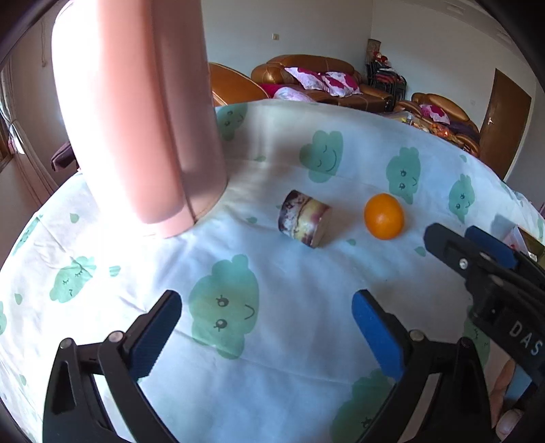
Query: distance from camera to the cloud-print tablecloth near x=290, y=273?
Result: 0.134 metres
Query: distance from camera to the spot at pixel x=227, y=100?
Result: 0.785 metres
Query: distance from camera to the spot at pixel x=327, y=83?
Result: 1.833 metres
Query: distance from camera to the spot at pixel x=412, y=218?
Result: 0.169 metres
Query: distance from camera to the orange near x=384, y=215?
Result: 0.138 metres
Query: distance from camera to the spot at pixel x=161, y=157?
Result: 0.067 metres
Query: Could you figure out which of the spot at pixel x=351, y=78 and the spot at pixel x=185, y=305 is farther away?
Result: the spot at pixel x=351, y=78
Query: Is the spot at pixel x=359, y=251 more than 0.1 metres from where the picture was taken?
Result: yes
